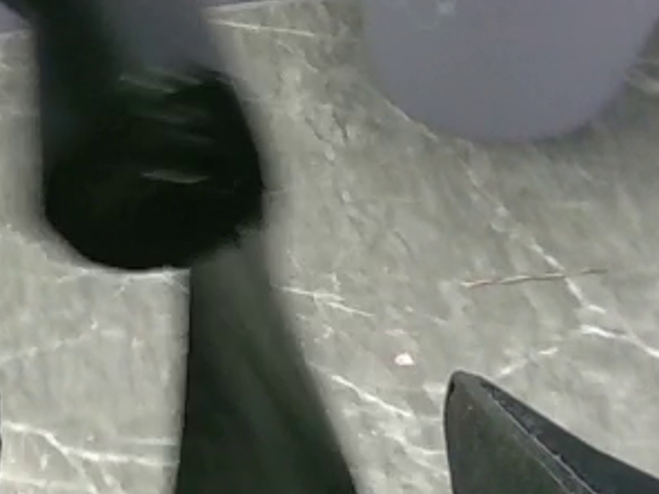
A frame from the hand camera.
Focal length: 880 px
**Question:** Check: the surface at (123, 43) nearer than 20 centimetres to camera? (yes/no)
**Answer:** yes

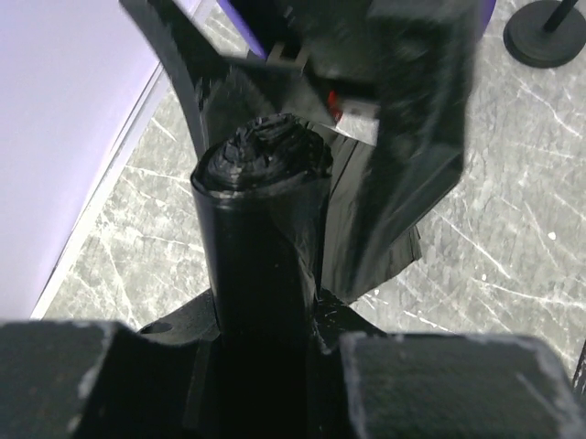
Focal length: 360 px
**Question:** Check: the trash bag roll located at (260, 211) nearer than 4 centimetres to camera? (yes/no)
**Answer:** no

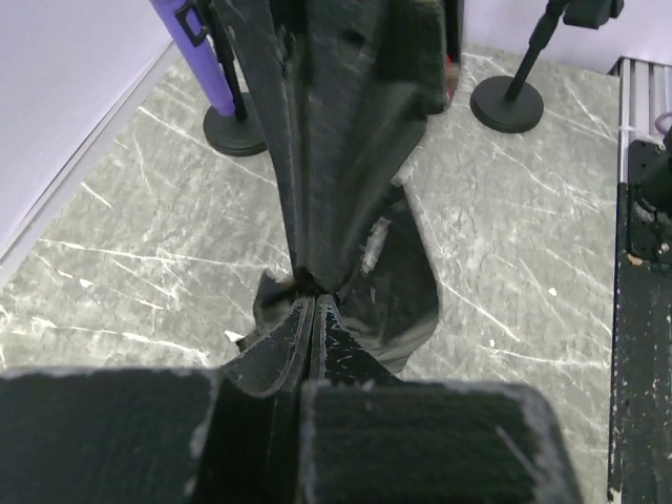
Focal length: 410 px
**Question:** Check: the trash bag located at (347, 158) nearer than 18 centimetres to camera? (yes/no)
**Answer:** yes

